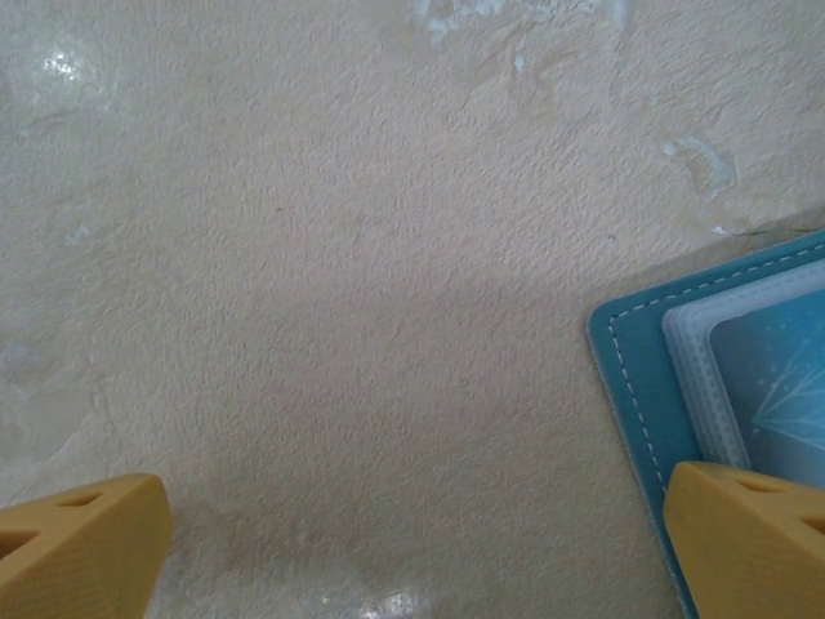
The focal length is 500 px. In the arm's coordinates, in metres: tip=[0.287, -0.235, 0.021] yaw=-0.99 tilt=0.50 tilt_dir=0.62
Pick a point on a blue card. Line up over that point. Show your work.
Blue card: at (768, 351)
Going straight down, the gripper lands at: (412, 480)
Gap right in the image ≈ 0.063 m
Gap up in the image ≈ 0.027 m
Image right, in the arm's axes = (cos(yaw), sin(yaw)) = (cos(-0.99), sin(-0.99)) = (0.549, -0.836)
Image up, in the arm's axes = (-sin(yaw), cos(yaw)) = (0.836, 0.549)
Move = gap right × image right + gap up × image up = 0.063 × (0.549, -0.836) + 0.027 × (0.836, 0.549) = (0.057, -0.038) m
Goal = tip + move = (0.287, -0.235) + (0.057, -0.038) = (0.344, -0.273) m
Length of the move = √(0.057² + (-0.038)²) = 0.069 m
Lined up to begin with (within 0.02 m)? 0.069 ≥ 0.02, so no
